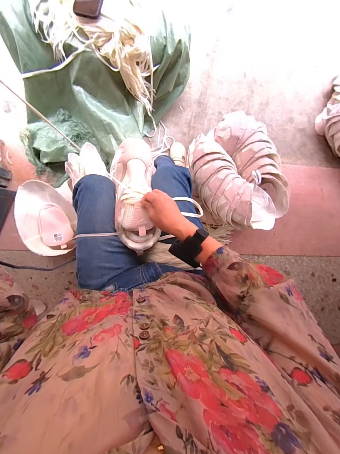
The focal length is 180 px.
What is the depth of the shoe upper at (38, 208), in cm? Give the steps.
Edge pixels: (42, 181), (42, 256)
Real size ≈ 21.4 cm
Size in pixels = 256 − 181 = 75 px
Depth = focal length × real size ÷ size in pixels = 180 × 21.4 ÷ 75 = 51.4 cm
